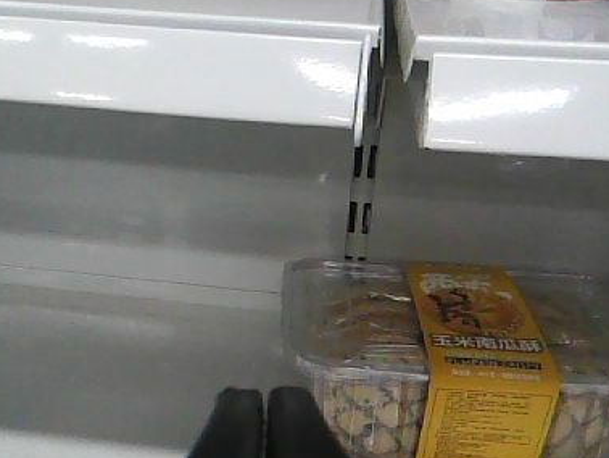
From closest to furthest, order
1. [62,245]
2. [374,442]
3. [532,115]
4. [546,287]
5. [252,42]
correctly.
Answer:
[532,115], [252,42], [374,442], [546,287], [62,245]

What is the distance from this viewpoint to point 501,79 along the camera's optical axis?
0.238 metres

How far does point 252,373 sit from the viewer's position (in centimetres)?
60.8

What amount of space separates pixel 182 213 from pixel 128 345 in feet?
0.398

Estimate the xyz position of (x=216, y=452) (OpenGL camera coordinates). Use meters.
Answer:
(-0.010, -0.027, -0.094)

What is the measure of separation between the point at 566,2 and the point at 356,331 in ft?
0.774

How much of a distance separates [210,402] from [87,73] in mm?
348

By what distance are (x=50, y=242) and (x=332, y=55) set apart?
0.499 m

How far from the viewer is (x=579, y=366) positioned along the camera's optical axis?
47.0 centimetres

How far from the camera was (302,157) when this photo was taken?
0.647 m

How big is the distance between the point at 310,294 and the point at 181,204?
0.574ft

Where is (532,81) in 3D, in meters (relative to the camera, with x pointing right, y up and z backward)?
(0.066, 0.043, -0.237)

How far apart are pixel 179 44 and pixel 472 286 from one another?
0.343m

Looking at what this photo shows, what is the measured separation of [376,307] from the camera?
0.533 meters

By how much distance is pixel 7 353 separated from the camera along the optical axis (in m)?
0.614

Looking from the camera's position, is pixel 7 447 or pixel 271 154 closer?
pixel 7 447

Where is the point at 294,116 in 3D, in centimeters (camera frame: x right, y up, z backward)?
(-0.3, 3.7, -26.7)

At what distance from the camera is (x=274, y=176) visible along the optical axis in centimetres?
65.5

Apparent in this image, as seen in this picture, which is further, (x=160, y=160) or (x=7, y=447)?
(x=160, y=160)

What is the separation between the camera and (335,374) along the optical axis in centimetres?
46.8

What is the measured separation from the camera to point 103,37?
0.270 meters

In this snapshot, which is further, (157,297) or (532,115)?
(157,297)

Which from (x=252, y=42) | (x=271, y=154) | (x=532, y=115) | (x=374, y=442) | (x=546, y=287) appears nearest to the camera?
(x=532, y=115)
